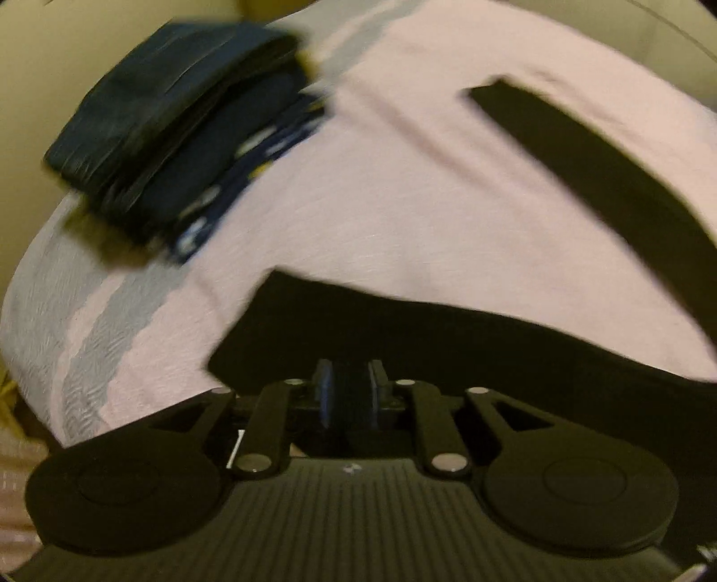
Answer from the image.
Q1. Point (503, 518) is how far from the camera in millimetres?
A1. ~44 mm

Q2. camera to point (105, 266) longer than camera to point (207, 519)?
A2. yes

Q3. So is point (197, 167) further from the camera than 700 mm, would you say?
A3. no

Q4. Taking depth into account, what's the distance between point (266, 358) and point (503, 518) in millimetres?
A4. ~230 mm

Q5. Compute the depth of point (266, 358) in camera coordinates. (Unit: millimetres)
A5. ~254 mm

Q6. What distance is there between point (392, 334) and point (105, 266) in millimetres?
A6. ~317 mm

